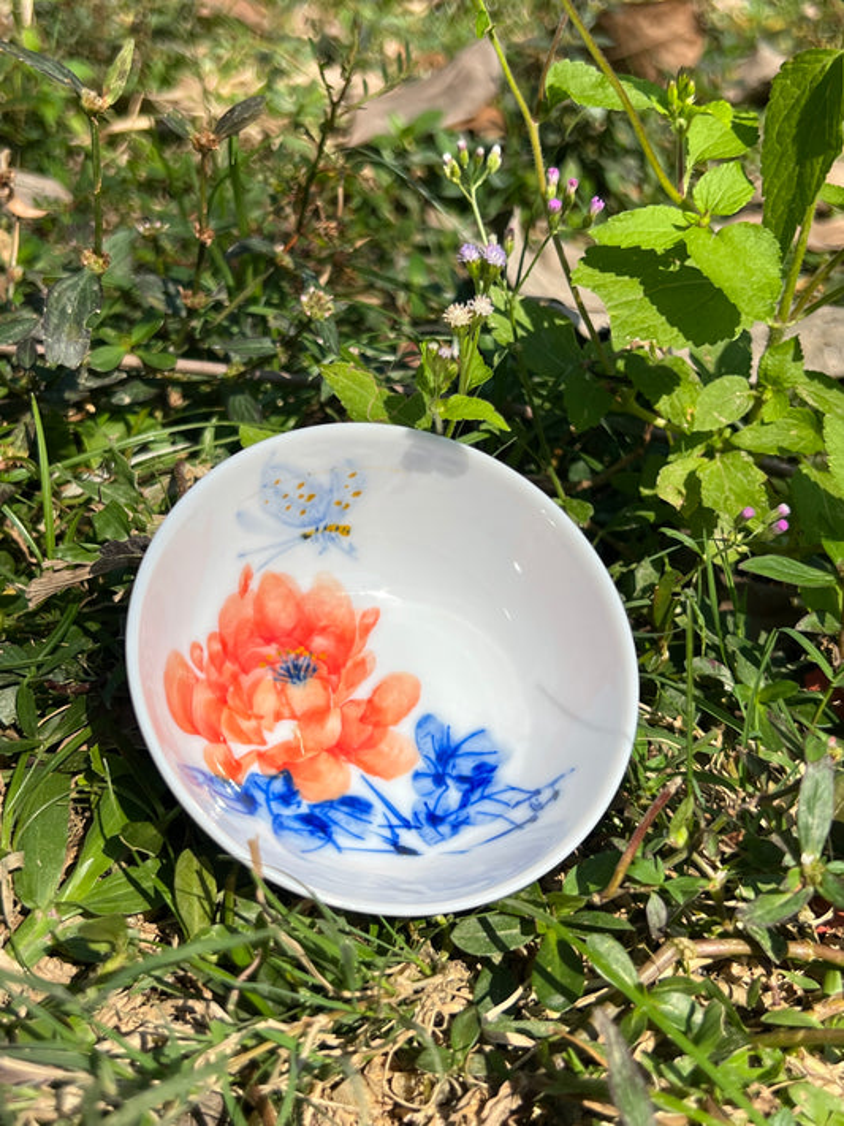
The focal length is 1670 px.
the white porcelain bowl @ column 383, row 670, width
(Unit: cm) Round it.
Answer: 10 centimetres.
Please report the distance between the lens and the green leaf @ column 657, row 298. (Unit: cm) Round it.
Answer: 33 centimetres.
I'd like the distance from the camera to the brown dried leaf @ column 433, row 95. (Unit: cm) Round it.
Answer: 47 centimetres.
